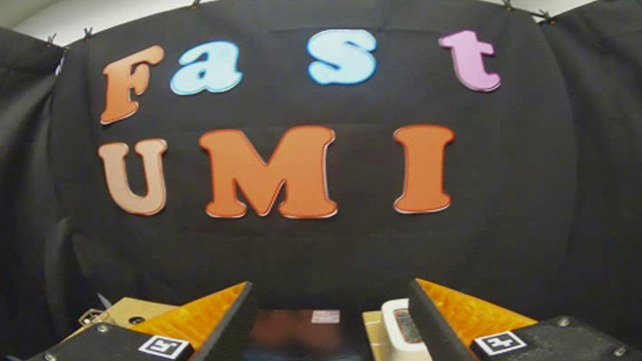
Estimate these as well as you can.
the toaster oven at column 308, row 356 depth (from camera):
16.6 in
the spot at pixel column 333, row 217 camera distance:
32.7 in
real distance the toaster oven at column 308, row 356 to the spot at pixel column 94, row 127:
43.8 in
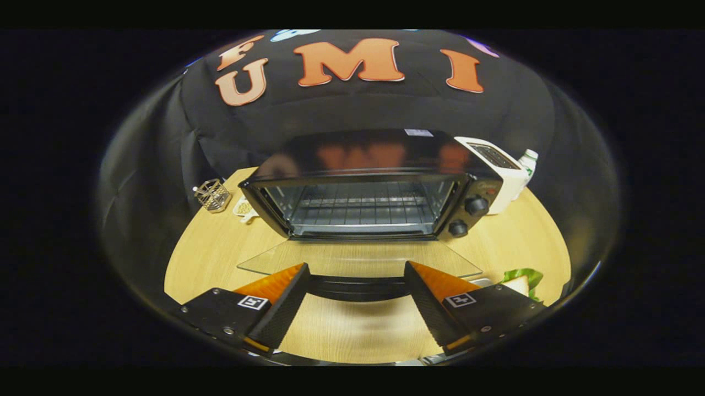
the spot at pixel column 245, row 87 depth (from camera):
19.1 in
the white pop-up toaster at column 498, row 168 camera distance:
10.6 in
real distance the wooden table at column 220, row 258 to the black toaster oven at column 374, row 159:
17.6 in
